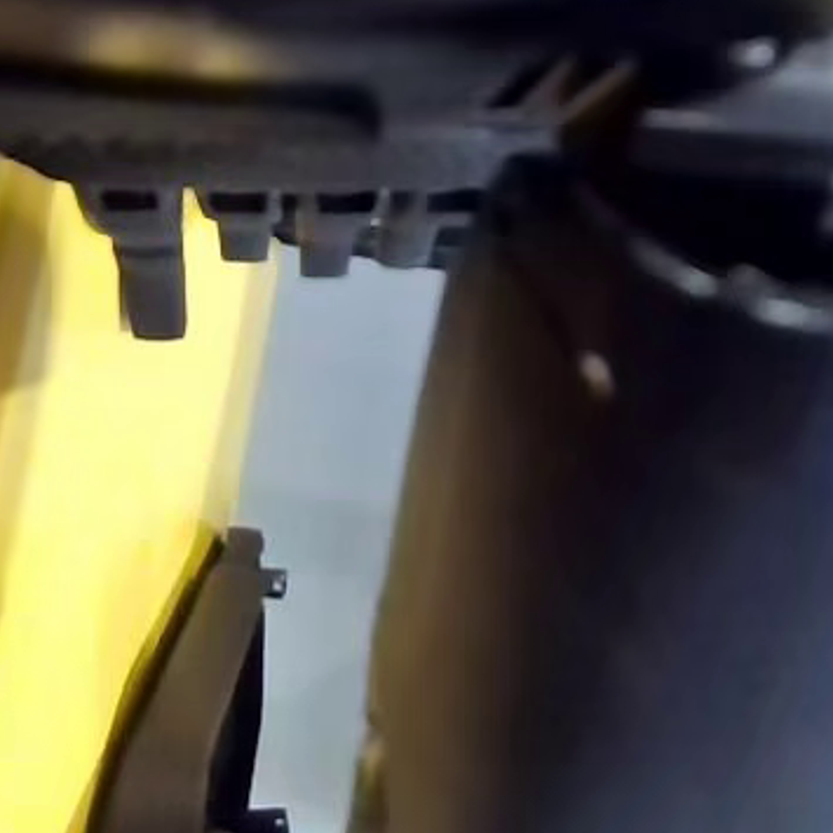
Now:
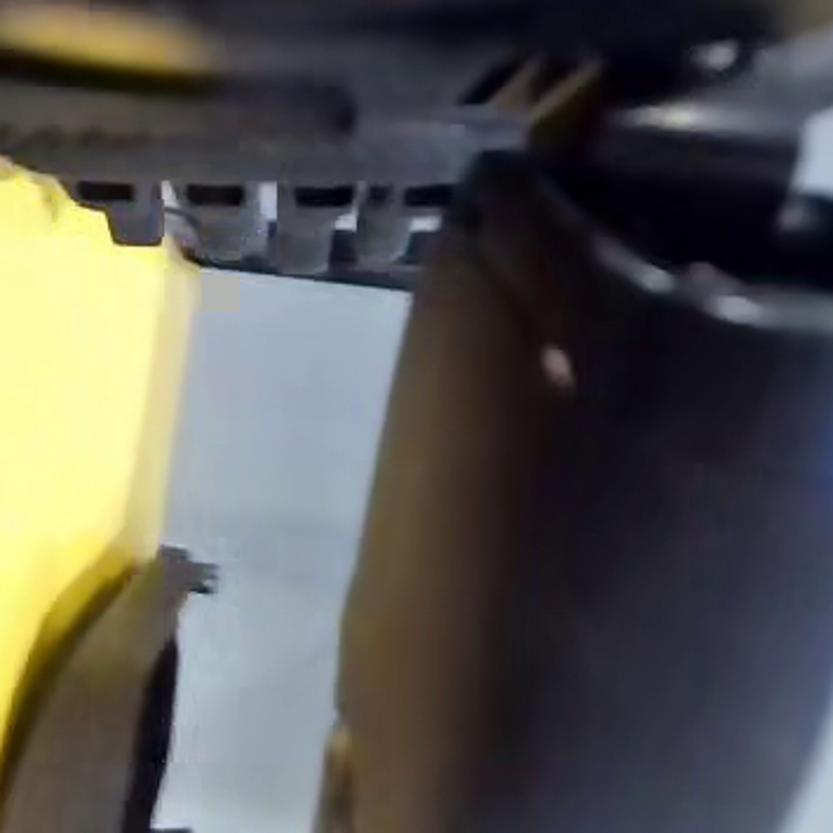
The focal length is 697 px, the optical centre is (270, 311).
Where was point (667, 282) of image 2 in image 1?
on the gripper
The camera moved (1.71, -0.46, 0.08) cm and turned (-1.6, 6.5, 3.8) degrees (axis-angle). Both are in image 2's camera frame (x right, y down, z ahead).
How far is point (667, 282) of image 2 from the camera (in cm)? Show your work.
Same point in image 1: it moves with the camera, so can't triangulate
Estimated depth ≈ 4.4 cm
